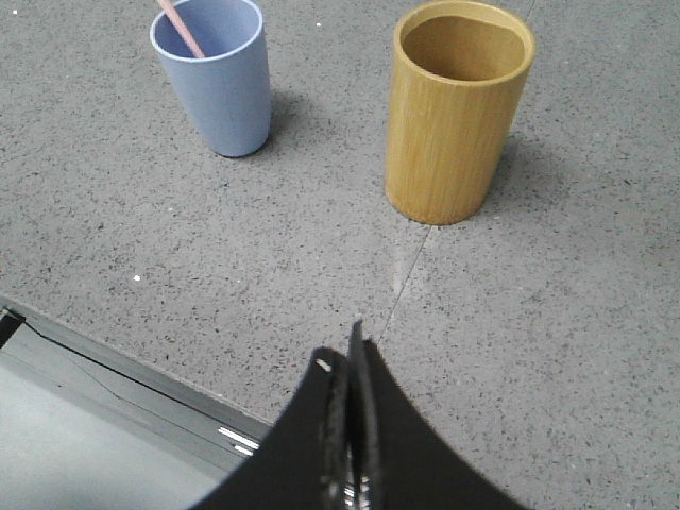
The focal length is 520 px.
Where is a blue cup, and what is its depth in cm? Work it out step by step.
Position in the image: (223, 90)
Opposite edges: (171, 82), (268, 72)
Size in the image = sqrt((268 - 171)^2 + (82 - 72)^2) = 98 px
True size ≈ 6.9 cm
Distance = focal length * true size / size in the image = 520 * 6.9 / 98 = 36.6 cm
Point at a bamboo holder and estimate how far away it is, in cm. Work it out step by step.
Position in the image: (463, 53)
Opposite edges: (391, 92), (507, 131)
Size in the image = sqrt((507 - 391)^2 + (131 - 92)^2) = 122 px
True size ≈ 7.6 cm
Distance = focal length * true size / size in the image = 520 * 7.6 / 122 = 32.4 cm
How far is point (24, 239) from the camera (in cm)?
39.8
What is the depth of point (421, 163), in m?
0.343
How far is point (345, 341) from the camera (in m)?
0.342
